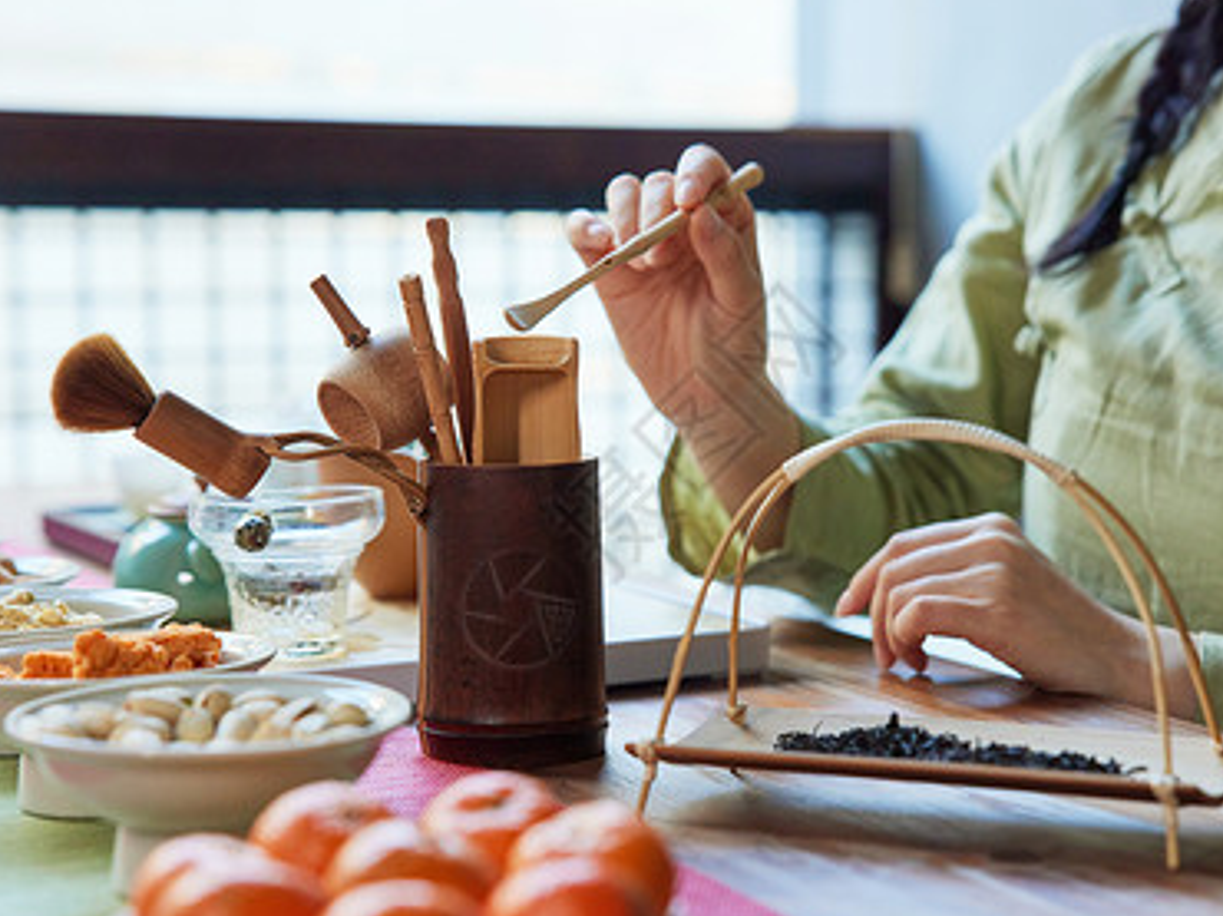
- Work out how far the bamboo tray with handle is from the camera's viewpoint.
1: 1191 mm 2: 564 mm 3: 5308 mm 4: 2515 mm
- 1
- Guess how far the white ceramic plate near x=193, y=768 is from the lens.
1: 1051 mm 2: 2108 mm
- 1
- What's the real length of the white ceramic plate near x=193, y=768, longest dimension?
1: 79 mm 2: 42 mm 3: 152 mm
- 3
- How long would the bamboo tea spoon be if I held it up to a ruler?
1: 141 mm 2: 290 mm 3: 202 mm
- 1
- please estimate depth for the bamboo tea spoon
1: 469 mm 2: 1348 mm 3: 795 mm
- 2
